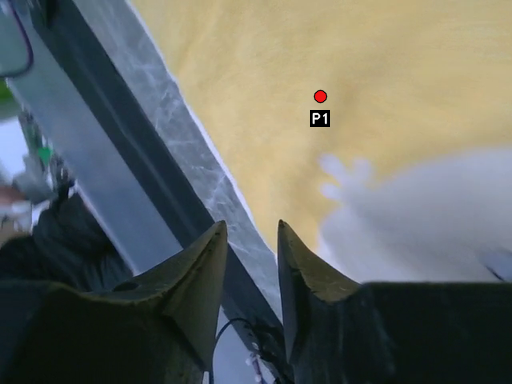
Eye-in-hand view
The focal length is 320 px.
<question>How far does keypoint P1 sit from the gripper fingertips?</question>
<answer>7.4 cm.</answer>
